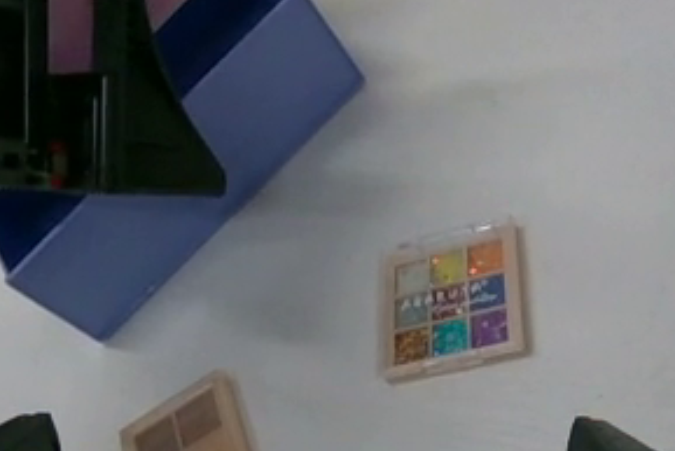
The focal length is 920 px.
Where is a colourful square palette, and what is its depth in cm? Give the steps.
Location: (454, 295)
Edges: (381, 307), (521, 296)
Size in pixels = √((521 − 381)² + (307 − 296)²) = 140 px
True size ≈ 7.0 cm
Depth = focal length × true size ÷ size in pixels = 920 × 7.0 ÷ 140 = 46.0 cm
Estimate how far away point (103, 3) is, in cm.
37.4
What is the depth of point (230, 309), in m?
0.508
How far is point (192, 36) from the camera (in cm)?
60.7
